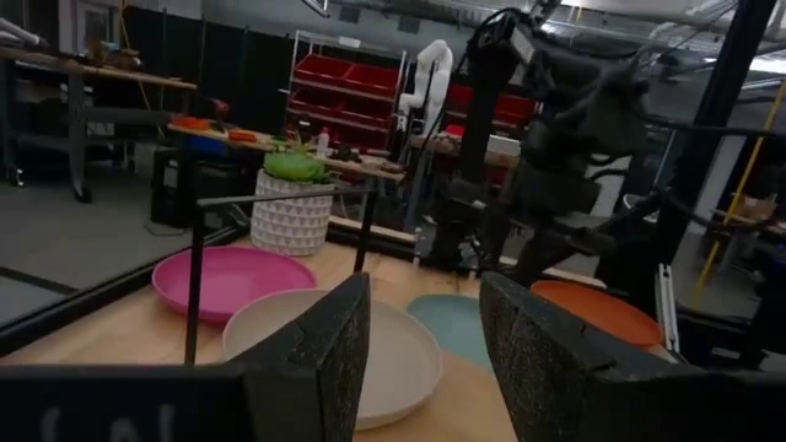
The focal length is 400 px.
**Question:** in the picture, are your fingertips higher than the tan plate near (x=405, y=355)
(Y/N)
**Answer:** Y

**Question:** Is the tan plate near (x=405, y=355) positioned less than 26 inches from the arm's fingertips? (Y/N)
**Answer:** Y

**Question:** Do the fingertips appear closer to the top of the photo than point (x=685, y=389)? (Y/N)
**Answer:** Y

